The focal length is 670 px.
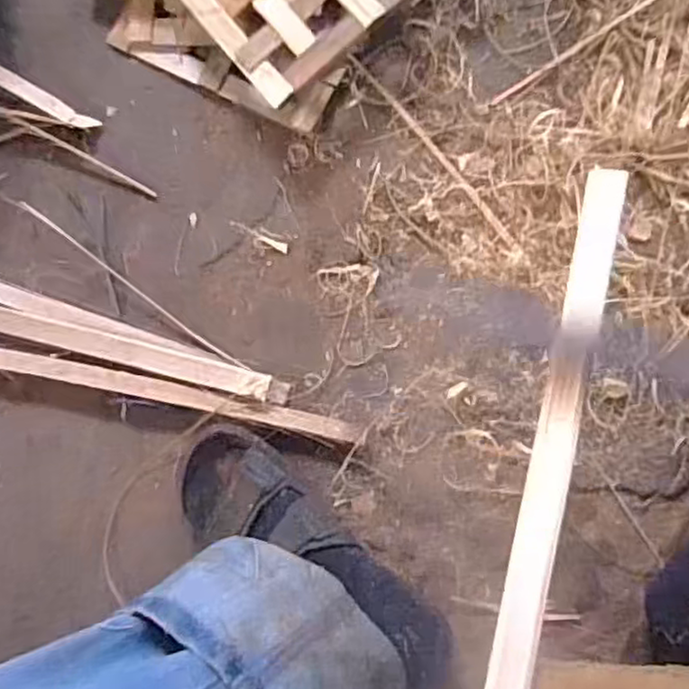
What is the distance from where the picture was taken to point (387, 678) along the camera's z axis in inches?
18.00

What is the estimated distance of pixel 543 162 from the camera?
0.57 meters

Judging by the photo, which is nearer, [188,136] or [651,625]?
[651,625]

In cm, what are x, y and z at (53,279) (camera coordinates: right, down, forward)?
(-27.3, -6.2, 62.8)

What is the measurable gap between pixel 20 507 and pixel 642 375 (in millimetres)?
578

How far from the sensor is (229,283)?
614 mm

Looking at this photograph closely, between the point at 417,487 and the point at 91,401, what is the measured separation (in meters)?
0.31

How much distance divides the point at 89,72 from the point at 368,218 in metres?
0.30

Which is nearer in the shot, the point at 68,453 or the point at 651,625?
the point at 651,625

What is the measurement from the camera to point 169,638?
1.275ft

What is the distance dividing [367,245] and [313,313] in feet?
0.26

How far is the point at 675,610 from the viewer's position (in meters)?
0.53

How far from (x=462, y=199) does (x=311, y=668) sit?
0.39m

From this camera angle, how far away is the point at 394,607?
0.50 m

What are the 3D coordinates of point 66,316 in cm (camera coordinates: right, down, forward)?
(-26.0, -2.6, 62.6)

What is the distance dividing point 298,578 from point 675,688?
0.27 m

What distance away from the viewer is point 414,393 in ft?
1.94

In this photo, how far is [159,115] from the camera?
63.2cm

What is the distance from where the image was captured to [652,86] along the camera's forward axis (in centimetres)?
56.5

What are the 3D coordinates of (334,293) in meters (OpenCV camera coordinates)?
(-0.010, -0.047, 0.605)
